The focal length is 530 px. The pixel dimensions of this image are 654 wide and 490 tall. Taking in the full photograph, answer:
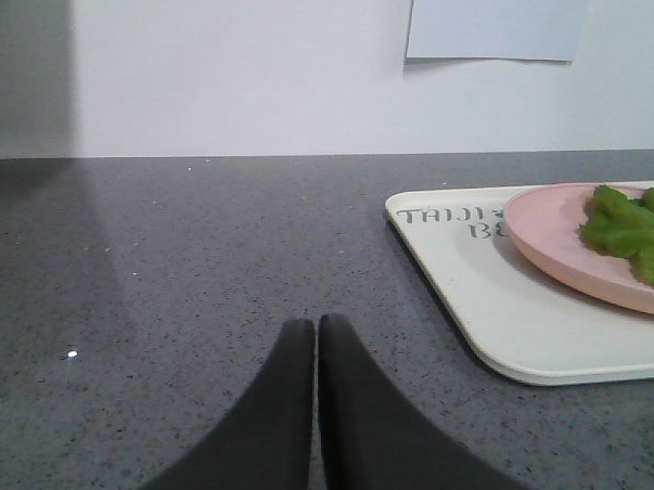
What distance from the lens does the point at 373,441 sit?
0.238 ft

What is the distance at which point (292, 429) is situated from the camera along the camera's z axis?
0.075 meters

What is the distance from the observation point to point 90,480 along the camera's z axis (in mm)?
225

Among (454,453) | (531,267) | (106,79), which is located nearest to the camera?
(454,453)

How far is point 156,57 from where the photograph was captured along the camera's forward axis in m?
0.621

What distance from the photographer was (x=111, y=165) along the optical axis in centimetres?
62.0

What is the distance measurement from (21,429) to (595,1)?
70.7cm

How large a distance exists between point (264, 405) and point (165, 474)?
20 mm

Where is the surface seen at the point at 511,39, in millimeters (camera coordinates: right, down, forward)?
(222, -248, 644)

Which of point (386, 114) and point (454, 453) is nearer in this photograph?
point (454, 453)

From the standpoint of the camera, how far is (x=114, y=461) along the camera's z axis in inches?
9.22

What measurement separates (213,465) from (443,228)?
419mm

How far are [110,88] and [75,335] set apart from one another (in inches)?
16.17

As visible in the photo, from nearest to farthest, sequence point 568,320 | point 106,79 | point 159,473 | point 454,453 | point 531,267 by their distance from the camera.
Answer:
point 454,453, point 159,473, point 568,320, point 531,267, point 106,79

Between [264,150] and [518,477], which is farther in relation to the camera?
[264,150]

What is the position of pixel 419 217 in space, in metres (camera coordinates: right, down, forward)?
(0.084, -0.025, 0.488)

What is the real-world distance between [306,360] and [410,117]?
2.044ft

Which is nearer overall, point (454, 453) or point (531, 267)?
point (454, 453)

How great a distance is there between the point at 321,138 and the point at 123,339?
0.432m

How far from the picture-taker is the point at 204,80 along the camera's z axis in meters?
0.638

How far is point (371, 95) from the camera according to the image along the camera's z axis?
66.5cm

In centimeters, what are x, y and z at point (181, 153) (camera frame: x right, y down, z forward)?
(-18.4, -11.6, 66.8)

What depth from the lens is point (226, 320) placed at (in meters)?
0.333
